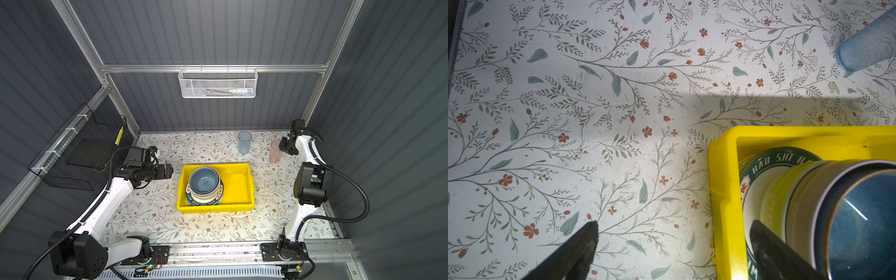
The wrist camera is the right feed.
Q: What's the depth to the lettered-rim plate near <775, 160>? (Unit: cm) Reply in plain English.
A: The lettered-rim plate near <775, 160> lies at roughly 24.1 centimeters from the camera.
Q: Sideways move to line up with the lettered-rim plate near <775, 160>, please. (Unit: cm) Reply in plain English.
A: The lateral move that lines the hand up with the lettered-rim plate near <775, 160> is 16.1 centimeters to the right.
